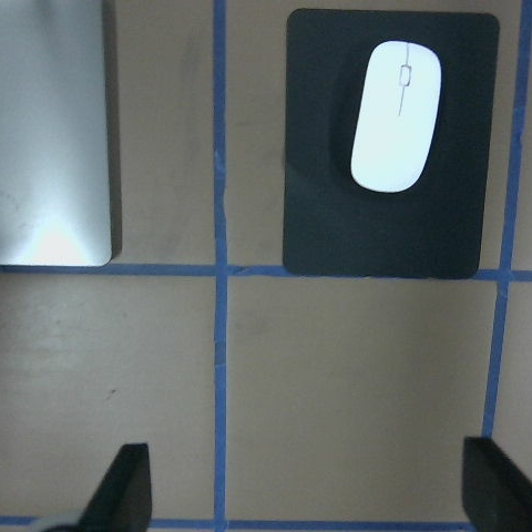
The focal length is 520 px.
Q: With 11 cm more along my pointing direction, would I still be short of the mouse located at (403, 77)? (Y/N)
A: Y
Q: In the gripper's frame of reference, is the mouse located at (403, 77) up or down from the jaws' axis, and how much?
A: 17.2 cm up
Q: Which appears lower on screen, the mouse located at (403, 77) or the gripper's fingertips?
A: the gripper's fingertips
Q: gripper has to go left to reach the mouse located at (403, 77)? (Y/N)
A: N
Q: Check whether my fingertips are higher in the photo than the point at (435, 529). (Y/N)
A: Y
